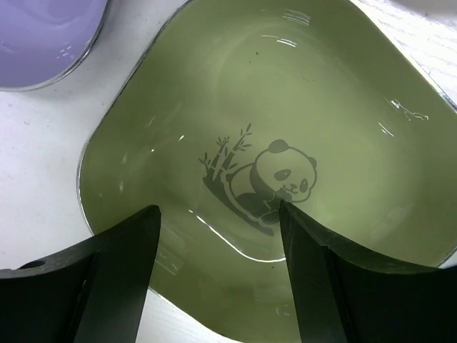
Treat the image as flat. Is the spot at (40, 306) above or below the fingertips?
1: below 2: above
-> 1: below
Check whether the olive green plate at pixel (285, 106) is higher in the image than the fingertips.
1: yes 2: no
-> 1: yes
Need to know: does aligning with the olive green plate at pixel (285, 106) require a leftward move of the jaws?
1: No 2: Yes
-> 1: No
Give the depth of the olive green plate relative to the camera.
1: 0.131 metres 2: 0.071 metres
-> 1: 0.131 metres
